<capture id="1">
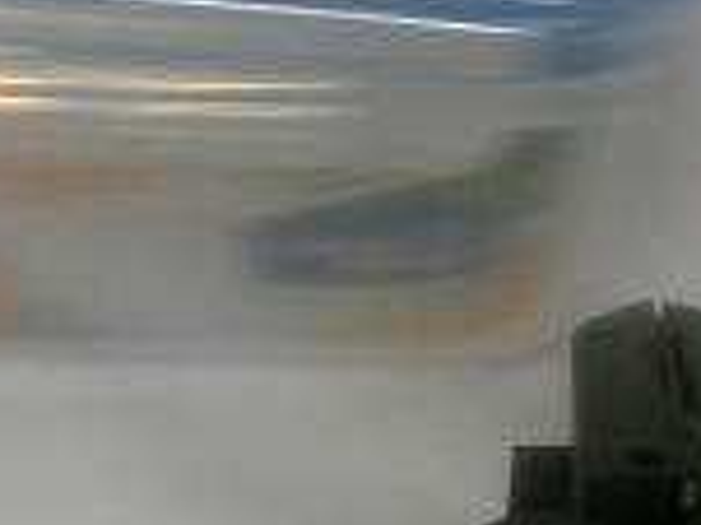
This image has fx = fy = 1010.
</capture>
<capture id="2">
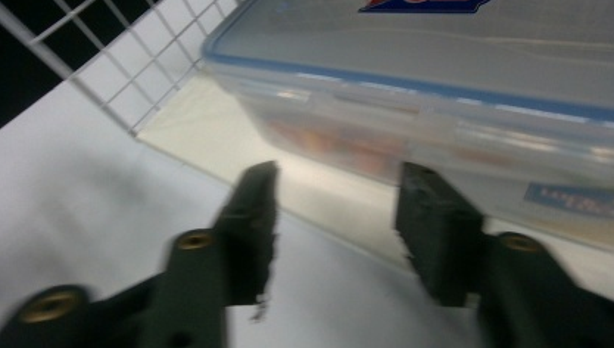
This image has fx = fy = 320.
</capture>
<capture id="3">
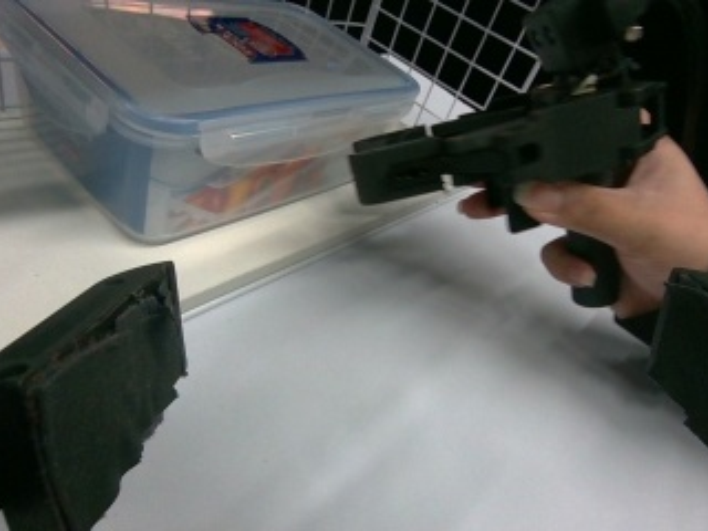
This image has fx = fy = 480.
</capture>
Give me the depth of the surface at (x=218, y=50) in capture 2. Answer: 15 cm
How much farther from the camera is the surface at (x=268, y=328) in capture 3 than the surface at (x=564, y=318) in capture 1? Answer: 8 cm
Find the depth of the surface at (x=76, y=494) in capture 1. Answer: 14 cm
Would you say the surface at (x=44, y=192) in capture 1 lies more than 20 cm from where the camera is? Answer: no
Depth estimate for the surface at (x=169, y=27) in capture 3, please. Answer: 24 cm
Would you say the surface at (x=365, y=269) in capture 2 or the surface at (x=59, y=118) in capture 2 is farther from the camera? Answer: the surface at (x=59, y=118) in capture 2
